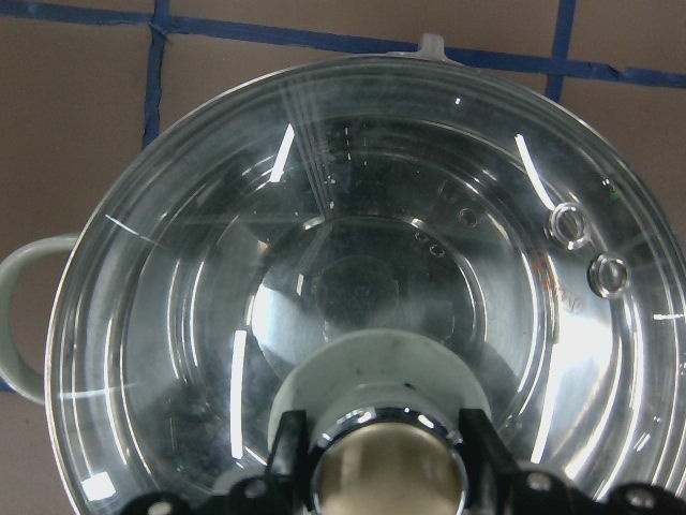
Operator: Estimate the camera's range to pixel (79, 297). Give it in centimeters. Tell me briefly.
Robot: Somewhere near 17.9 centimetres.
Operator: Compute the norm of the vector from pixel (570, 288) to pixel (297, 127). Give it in centimeters. Tell me briefly.
Robot: Close to 12.6 centimetres.
Operator: Distance of pixel (570, 288) from the lens in centimeters? Answer in a sentence.
Robot: The depth is 20.3 centimetres.
Operator: Which one is more in the foreground, pixel (297, 127) or pixel (431, 266)? Answer in a sentence.
Robot: Pixel (297, 127) is nearer the lens.
Operator: If you measured from the camera, would pixel (151, 121) or pixel (557, 446) be closer? Answer in a sentence.
Robot: The closer one is pixel (557, 446).
